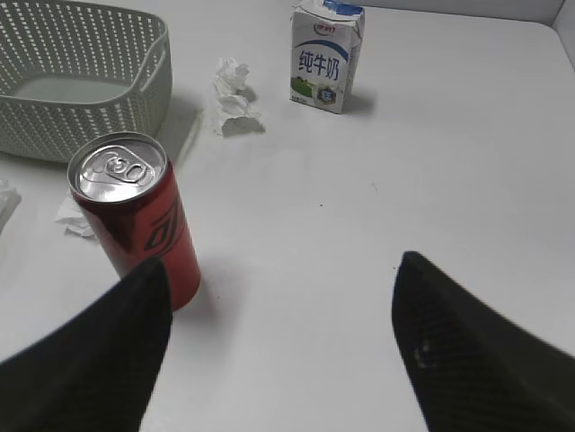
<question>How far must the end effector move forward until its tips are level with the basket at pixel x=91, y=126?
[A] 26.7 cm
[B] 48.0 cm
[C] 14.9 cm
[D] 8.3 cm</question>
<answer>[A]</answer>
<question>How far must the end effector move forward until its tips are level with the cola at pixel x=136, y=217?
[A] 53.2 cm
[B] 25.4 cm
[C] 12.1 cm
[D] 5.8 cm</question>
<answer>[C]</answer>
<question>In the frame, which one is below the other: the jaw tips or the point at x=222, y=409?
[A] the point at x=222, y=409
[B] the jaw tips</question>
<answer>[A]</answer>
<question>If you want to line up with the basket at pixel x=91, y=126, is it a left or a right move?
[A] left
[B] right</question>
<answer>[A]</answer>
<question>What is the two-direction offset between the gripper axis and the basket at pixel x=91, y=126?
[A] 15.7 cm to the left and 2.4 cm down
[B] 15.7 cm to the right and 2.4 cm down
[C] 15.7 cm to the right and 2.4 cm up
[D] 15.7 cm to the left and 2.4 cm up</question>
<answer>[A]</answer>
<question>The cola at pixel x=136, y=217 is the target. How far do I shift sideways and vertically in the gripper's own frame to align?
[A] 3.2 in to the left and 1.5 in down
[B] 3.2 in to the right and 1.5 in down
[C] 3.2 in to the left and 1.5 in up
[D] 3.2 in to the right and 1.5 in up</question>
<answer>[A]</answer>
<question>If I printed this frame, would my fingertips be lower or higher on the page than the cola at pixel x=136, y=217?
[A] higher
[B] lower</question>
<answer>[B]</answer>
